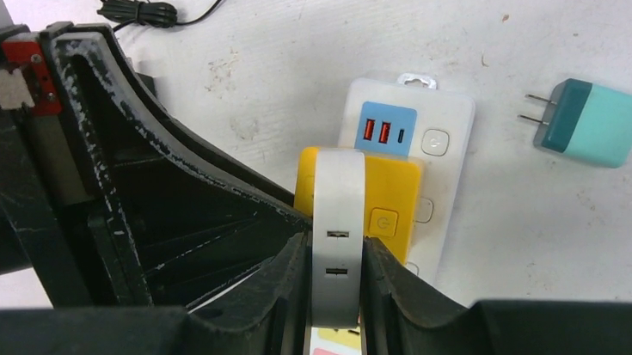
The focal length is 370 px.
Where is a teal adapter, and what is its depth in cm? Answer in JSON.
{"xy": [594, 115], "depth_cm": 20.5}
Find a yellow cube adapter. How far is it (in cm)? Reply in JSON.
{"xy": [394, 171], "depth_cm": 17.1}
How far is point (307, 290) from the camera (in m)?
0.12
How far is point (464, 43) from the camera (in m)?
0.24
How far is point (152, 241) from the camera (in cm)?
13.4
